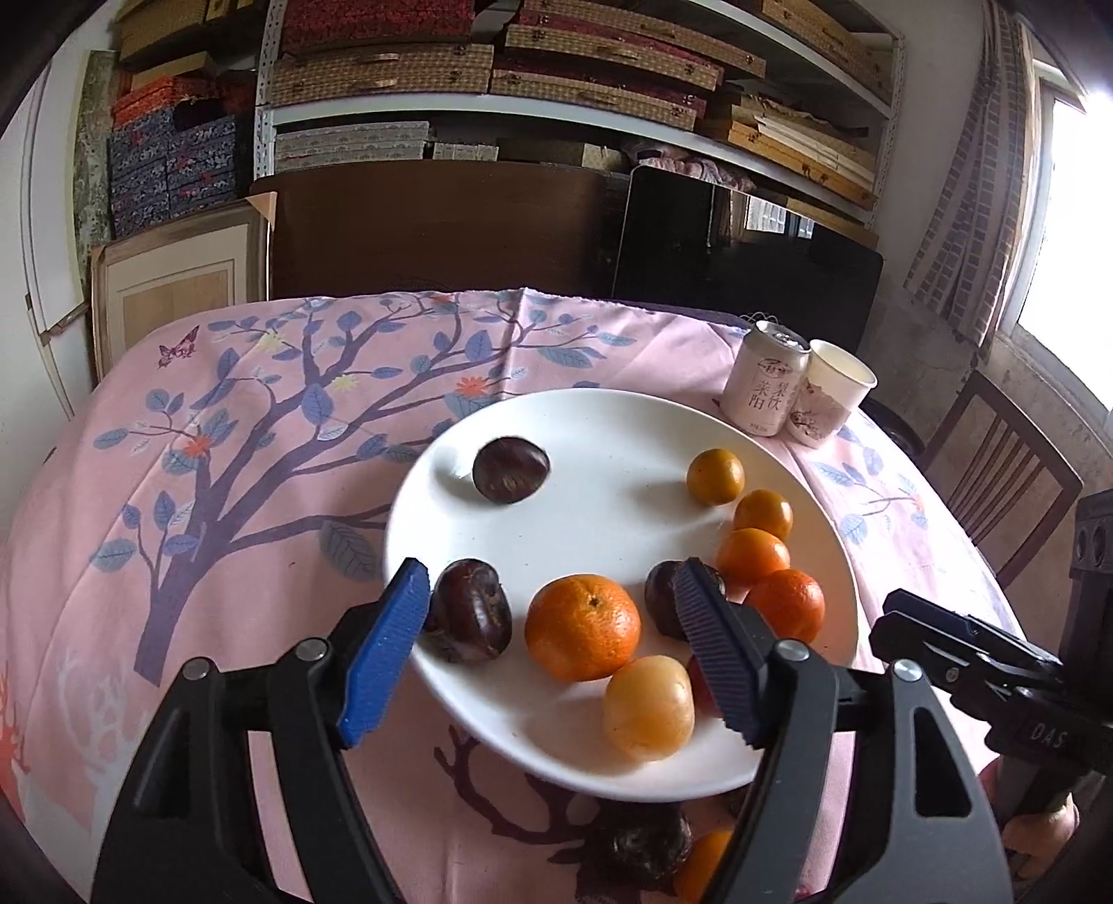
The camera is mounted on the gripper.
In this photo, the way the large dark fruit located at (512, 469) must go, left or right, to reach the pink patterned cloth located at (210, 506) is left.
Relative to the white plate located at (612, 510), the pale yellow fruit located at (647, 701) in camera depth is closer.
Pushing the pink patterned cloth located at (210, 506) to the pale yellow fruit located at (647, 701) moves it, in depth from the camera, closer
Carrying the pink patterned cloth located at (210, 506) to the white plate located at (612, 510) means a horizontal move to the right in the frame.
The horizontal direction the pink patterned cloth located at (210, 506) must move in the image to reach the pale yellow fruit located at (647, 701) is right.
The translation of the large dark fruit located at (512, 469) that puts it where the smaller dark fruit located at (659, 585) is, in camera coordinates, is 7.3 cm to the right, 5.4 cm down and 4.6 cm back.
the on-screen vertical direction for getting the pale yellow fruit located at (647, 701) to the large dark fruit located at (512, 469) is up
